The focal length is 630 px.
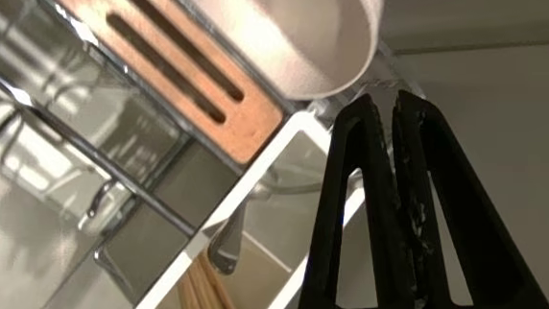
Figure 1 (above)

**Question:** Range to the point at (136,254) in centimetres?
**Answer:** 40.9 centimeters.

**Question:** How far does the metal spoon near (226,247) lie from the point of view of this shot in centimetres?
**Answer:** 38.5 centimeters.

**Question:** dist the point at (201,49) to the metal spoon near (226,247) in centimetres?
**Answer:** 11.9 centimeters.

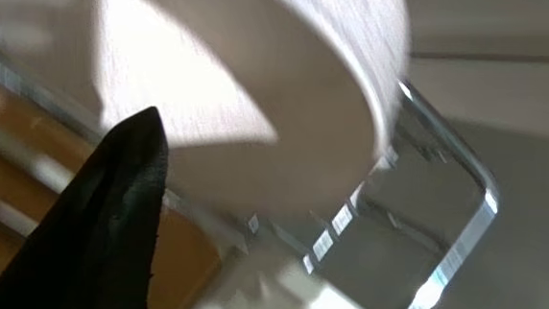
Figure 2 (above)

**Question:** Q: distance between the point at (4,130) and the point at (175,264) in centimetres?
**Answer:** 6.6 centimeters.

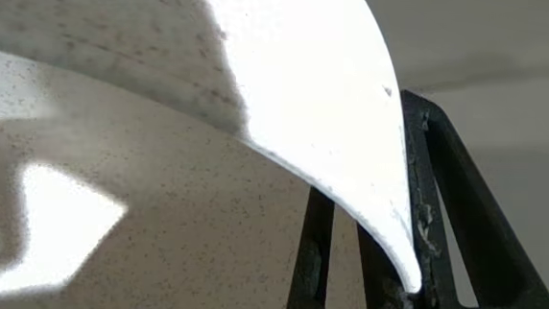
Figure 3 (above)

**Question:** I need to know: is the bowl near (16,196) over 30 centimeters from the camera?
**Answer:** No.

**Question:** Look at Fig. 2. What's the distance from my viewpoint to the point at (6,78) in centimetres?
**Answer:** 18.5 centimeters.

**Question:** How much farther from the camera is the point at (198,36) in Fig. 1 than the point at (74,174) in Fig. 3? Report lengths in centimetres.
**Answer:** 19.4 centimeters.

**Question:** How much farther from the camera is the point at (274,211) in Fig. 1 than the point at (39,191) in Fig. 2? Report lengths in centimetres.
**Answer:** 21.3 centimeters.

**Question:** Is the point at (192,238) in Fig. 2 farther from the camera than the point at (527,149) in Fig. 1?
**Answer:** No.

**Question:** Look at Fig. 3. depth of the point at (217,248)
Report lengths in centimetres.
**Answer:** 16.7 centimeters.

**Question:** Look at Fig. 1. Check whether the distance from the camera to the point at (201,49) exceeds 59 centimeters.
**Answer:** No.

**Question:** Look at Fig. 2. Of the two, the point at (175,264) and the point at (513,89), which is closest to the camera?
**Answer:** The point at (175,264).

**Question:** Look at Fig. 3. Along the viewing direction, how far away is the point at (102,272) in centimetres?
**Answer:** 17.1 centimeters.

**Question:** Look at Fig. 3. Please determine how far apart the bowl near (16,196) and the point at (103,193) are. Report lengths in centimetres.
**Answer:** 2.0 centimeters.

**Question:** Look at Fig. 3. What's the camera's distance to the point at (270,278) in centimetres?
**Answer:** 16.2 centimeters.

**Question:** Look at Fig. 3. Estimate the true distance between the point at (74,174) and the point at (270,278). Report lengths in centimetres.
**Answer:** 5.8 centimeters.

